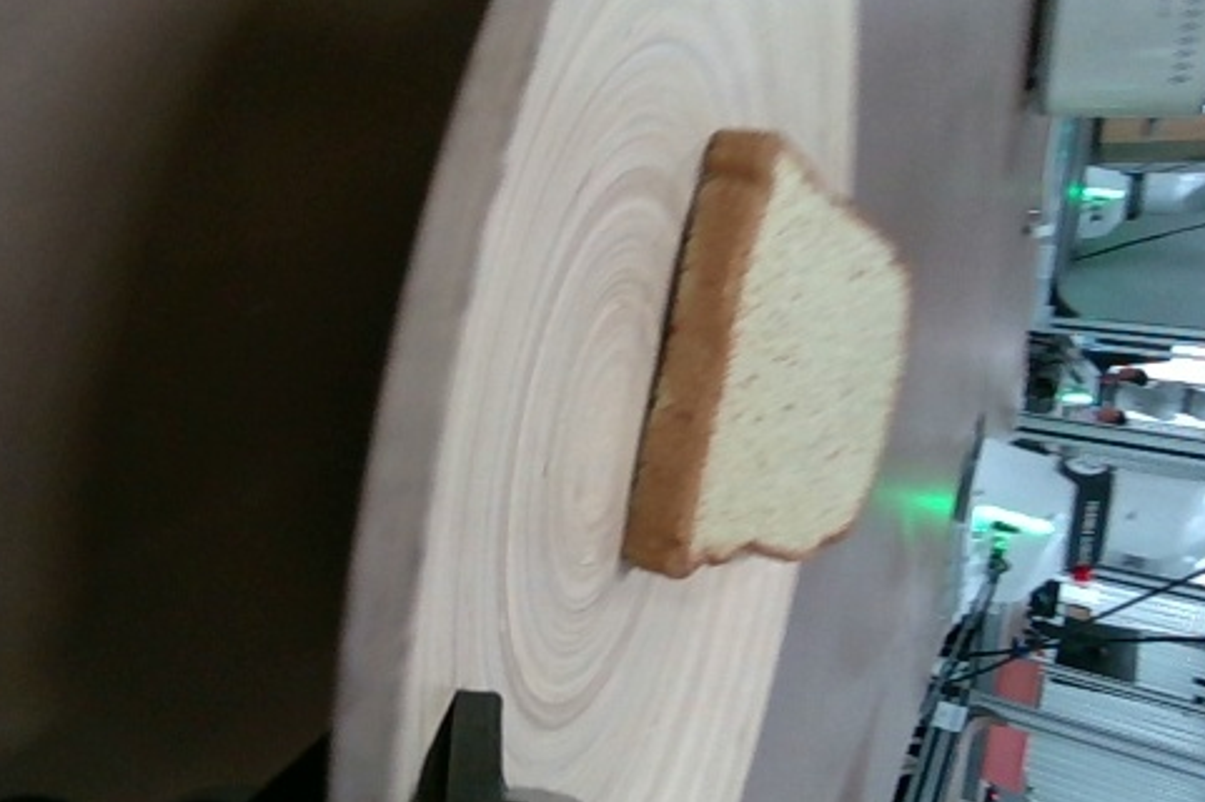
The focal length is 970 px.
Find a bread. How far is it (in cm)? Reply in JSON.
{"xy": [787, 314], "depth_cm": 24.5}
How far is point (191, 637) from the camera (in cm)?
15.6
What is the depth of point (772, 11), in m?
0.24
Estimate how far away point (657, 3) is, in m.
0.19
